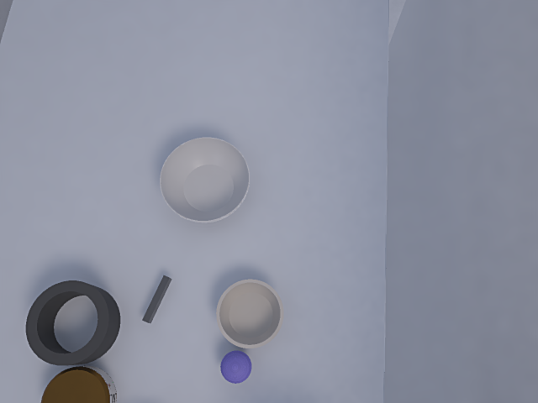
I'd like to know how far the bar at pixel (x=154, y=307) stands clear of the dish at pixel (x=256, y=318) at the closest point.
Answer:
7.8 centimetres
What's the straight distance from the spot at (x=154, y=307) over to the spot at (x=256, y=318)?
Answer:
13.7 centimetres
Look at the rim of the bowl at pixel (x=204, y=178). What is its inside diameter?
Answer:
12.2 centimetres
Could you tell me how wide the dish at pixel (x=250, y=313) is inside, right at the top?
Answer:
7.9 centimetres
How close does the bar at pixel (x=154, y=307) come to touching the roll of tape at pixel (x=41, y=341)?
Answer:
3.3 centimetres
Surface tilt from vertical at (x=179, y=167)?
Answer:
40°
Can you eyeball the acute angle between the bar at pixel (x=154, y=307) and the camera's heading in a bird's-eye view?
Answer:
24°
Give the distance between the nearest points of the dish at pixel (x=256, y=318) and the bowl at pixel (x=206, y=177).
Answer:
8.7 centimetres
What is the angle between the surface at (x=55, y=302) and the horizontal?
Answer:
90°
